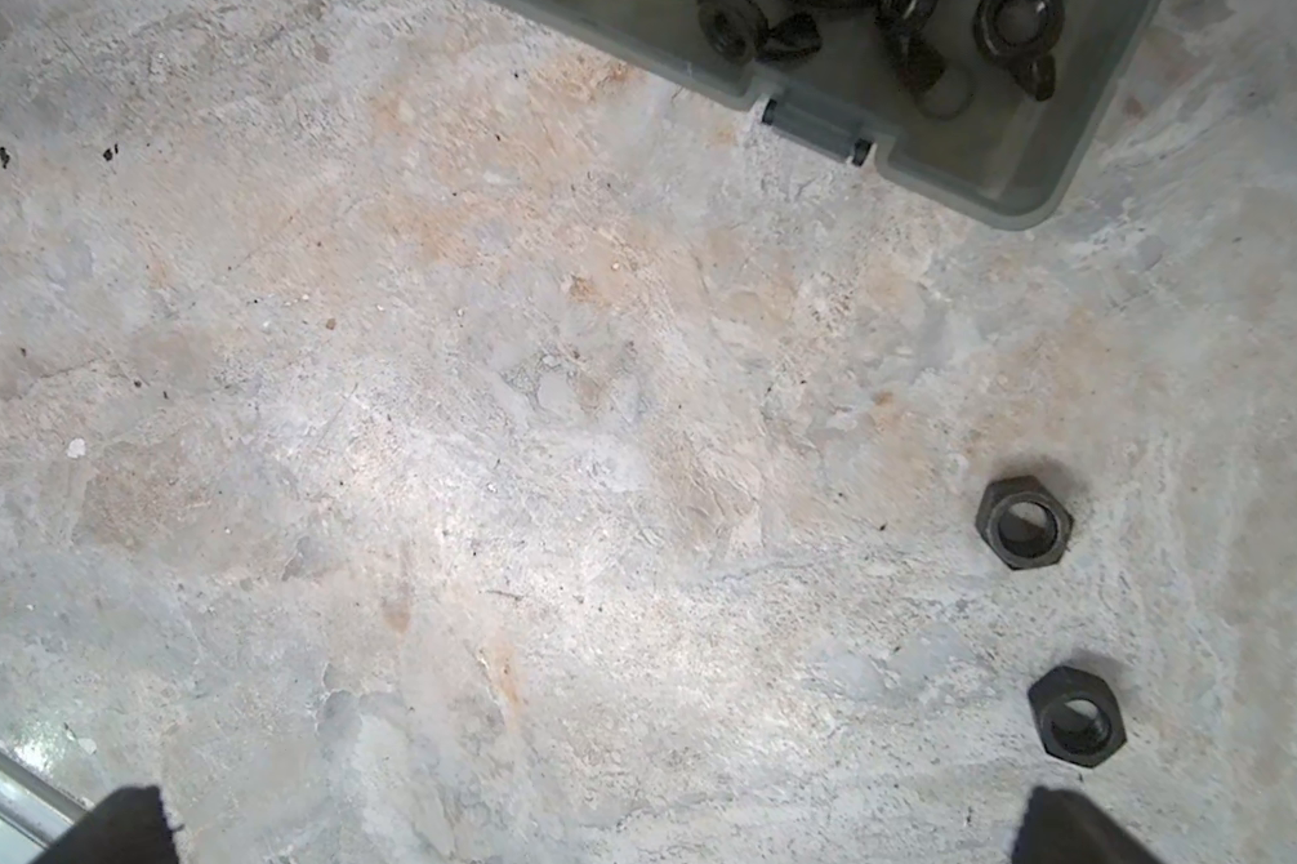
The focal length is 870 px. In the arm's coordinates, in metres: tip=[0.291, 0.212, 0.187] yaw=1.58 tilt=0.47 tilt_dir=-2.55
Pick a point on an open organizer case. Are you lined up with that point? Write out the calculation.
Open organizer case: pixel (1052, 152)
Where the gripper would land: (734, 477)
Gap right in the image ≈ 0.075 m
Gap up in the image ≈ 0.083 m
Image right, in the arm's axes = (cos(yaw), sin(yaw)) = (cos(1.58), sin(1.58)) = (-0.009, 1.000)
Image up, in the arm's axes = (-sin(yaw), cos(yaw)) = (-1.000, -0.009)
Move = gap right × image right + gap up × image up = 0.075 × (-0.009, 1.000) + 0.083 × (-1.000, -0.009) = (-0.084, 0.074) m
New position = tip + move = (0.291, 0.212) + (-0.084, 0.074) = (0.207, 0.286) m
Length of the move = √((-0.084)² + 0.074²) = 0.112 m
Lined up (within 0.02 m)? 0.112 ≥ 0.02, so no
